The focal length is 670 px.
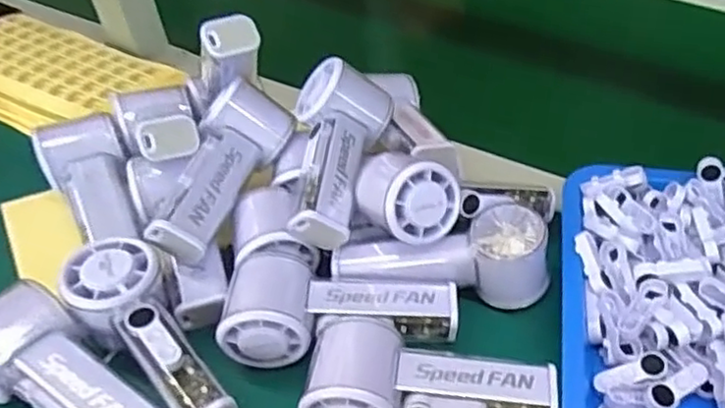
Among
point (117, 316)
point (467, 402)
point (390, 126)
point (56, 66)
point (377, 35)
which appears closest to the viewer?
point (467, 402)

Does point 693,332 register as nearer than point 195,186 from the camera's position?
Yes

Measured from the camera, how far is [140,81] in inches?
27.47

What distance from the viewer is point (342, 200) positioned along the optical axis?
49.1 centimetres

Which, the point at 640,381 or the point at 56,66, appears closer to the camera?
the point at 640,381

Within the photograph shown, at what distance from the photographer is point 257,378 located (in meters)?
0.477

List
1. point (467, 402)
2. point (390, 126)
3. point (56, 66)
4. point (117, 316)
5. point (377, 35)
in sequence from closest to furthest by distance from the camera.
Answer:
point (467, 402), point (117, 316), point (390, 126), point (56, 66), point (377, 35)

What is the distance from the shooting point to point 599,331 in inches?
17.17

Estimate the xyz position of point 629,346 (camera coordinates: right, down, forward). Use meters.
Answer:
(0.181, 0.097, 0.428)

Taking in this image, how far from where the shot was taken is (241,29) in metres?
0.533

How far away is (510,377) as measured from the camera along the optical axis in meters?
0.409

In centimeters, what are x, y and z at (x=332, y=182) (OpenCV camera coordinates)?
(-1.8, -1.5, 48.7)

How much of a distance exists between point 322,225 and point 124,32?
1.287 feet

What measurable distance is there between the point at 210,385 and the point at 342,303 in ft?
0.309

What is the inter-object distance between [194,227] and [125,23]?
343 mm

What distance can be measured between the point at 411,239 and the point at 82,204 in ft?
0.880

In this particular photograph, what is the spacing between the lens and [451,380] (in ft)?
1.346

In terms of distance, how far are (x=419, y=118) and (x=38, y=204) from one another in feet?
1.058

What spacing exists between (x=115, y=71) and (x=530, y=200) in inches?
17.05

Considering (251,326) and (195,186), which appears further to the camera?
(195,186)

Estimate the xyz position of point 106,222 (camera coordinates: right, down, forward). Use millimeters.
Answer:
(-192, 15, 569)

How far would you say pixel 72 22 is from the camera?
89.0 centimetres

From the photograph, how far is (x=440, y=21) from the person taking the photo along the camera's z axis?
1.680m
